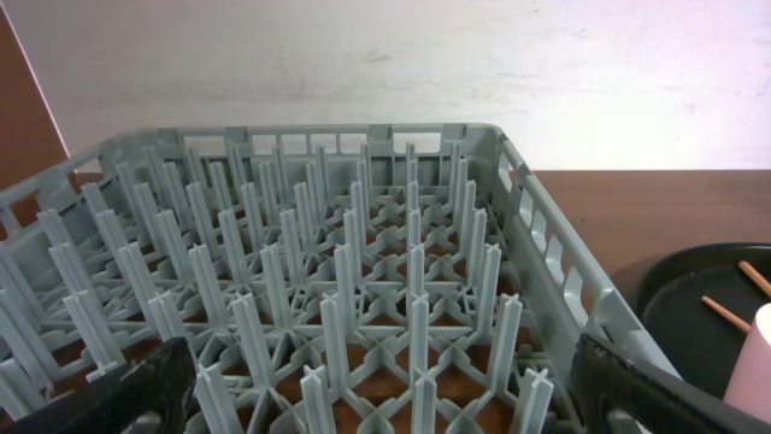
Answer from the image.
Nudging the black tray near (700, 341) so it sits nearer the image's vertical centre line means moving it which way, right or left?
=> Left.
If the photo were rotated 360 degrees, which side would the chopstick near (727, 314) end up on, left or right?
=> Right.
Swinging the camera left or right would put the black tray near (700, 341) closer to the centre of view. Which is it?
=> Right.
